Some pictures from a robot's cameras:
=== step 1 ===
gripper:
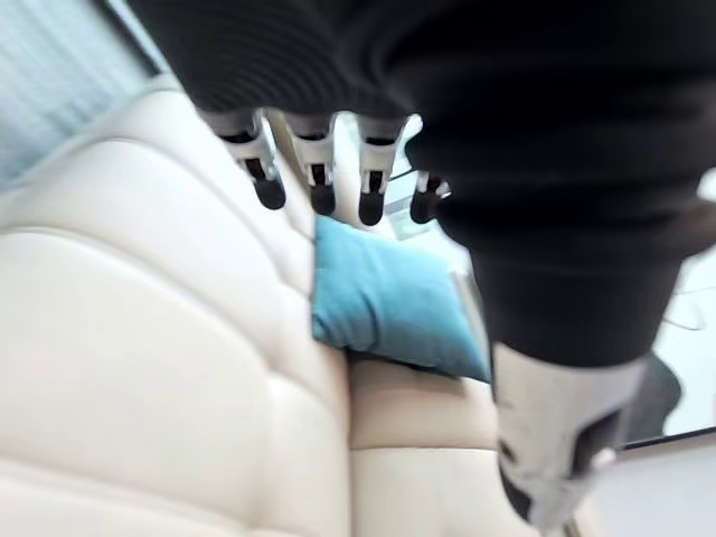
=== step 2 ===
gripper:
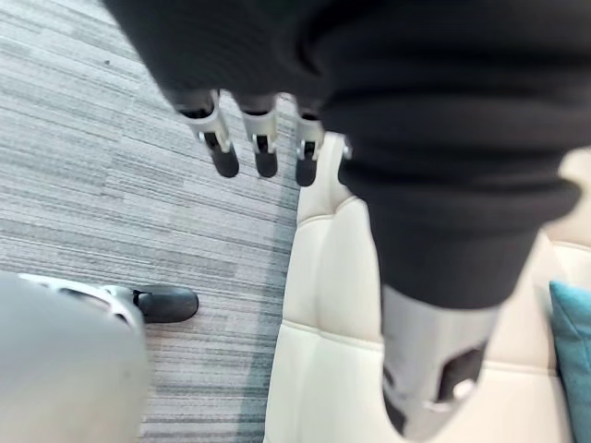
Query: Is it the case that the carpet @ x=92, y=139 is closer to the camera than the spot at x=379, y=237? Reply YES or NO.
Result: NO
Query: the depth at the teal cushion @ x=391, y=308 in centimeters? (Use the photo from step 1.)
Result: approx. 66.8 centimeters
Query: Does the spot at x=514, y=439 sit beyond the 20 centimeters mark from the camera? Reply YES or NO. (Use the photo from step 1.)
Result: NO
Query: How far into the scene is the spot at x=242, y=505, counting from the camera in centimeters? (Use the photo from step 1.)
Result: approx. 32.1 centimeters
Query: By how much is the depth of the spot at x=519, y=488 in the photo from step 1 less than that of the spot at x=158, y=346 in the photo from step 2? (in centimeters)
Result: 44.3 centimeters
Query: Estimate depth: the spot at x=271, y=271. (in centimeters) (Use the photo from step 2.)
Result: approx. 64.5 centimeters
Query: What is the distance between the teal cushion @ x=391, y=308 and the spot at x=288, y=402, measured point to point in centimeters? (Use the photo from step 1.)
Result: approx. 28.7 centimeters
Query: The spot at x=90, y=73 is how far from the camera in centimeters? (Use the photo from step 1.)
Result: approx. 82.8 centimeters
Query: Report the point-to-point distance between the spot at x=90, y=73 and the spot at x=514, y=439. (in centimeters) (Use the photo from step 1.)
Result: approx. 117.0 centimeters
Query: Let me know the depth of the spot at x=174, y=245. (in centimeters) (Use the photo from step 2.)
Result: approx. 57.8 centimeters
